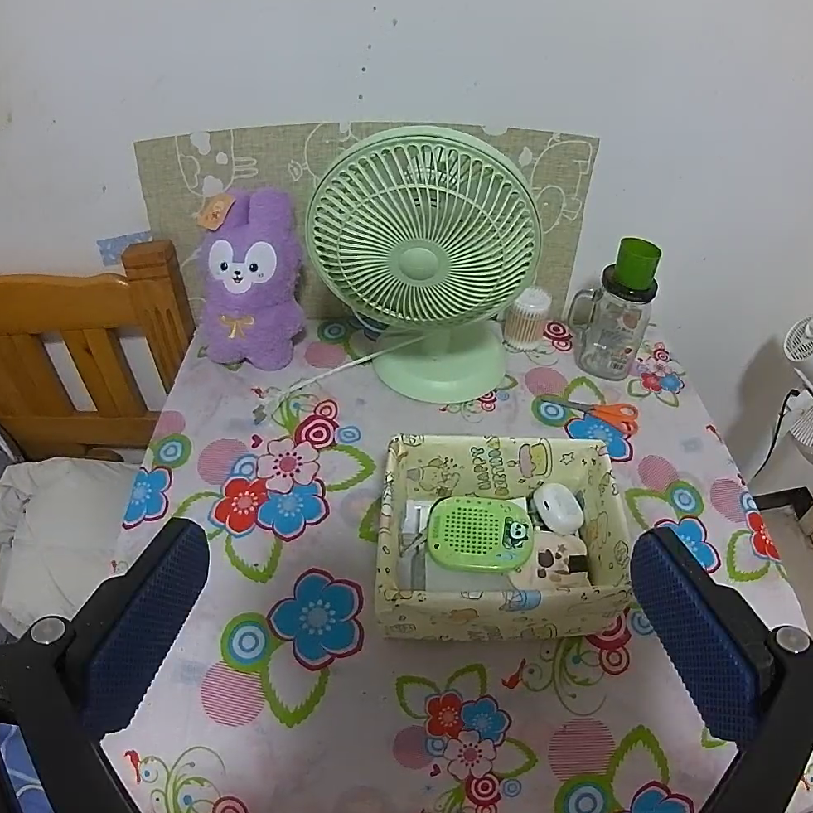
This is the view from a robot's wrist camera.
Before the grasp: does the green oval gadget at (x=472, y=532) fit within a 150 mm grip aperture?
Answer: Yes
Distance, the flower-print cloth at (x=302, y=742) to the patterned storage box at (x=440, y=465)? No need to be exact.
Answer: Straight line: 274 mm.
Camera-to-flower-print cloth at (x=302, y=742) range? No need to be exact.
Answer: About 323 mm from the camera.
